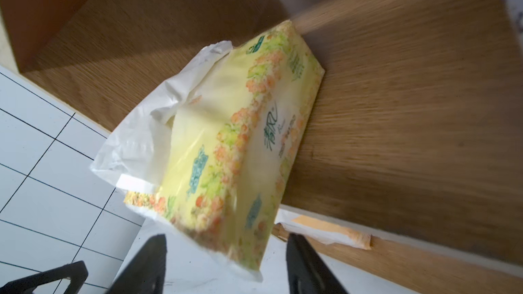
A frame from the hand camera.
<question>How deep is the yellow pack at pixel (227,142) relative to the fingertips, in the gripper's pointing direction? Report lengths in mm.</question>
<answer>~28 mm</answer>
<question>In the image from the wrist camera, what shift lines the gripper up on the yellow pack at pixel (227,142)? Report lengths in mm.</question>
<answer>1 mm left, 30 mm up</answer>
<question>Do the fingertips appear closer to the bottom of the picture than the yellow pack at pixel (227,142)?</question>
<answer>yes</answer>
